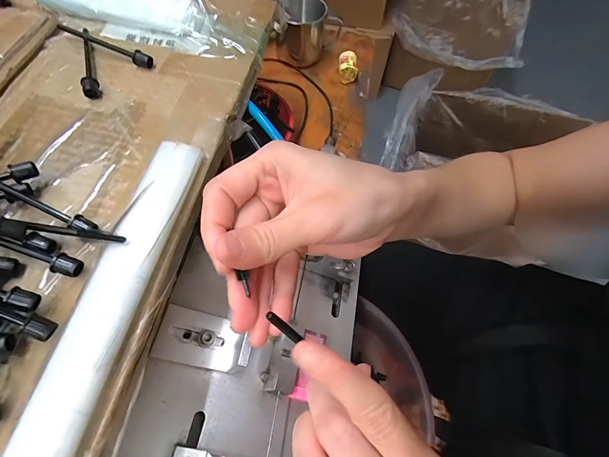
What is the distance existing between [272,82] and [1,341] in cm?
42.4

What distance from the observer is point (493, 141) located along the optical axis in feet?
3.357

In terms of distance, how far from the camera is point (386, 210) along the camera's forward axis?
16.8 centimetres

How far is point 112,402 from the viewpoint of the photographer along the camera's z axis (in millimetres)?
152

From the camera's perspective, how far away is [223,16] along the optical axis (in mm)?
286

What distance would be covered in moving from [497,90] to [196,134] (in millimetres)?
930

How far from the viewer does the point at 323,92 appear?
0.469 m

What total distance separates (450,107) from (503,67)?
56.1 centimetres

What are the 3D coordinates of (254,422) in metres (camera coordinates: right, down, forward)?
(-0.036, 0.140, 0.237)

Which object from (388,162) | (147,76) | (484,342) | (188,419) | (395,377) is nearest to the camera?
(188,419)

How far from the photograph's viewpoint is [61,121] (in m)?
0.222

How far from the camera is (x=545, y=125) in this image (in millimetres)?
890

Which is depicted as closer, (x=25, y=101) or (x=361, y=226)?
(x=361, y=226)

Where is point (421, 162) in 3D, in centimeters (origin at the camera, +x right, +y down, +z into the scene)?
(28.3, -16.0, 78.7)

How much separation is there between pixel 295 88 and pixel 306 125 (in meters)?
0.070

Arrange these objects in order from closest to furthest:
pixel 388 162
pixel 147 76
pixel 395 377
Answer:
1. pixel 147 76
2. pixel 395 377
3. pixel 388 162

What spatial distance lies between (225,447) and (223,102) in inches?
9.57

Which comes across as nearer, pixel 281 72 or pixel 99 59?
pixel 99 59

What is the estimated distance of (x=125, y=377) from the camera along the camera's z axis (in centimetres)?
15.8

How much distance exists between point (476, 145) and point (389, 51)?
635 mm

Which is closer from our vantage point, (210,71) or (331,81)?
(210,71)

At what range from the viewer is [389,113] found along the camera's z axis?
1.516 metres

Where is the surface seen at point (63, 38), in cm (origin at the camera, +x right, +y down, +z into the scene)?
(-18.9, -14.9, 25.6)
